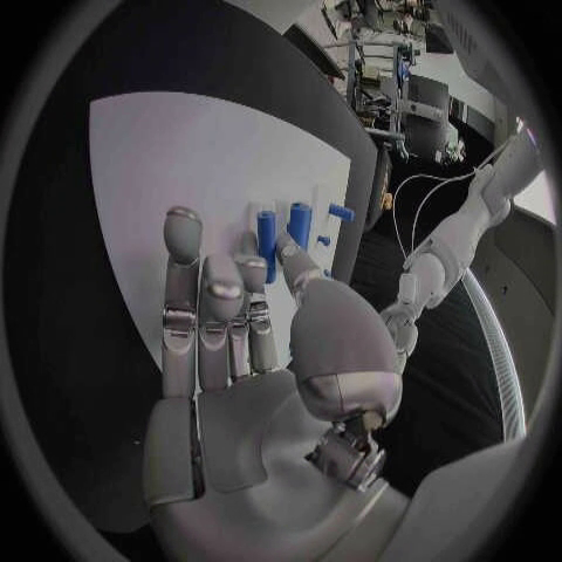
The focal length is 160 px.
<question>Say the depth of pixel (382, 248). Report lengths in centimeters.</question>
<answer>217.8 cm</answer>
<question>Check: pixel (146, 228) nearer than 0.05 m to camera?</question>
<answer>no</answer>
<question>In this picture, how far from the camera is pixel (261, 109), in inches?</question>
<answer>4.4 in</answer>
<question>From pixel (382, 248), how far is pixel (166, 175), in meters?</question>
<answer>2.769 m</answer>
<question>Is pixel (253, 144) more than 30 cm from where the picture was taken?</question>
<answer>no</answer>
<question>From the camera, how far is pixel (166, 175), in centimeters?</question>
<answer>7.8 cm</answer>
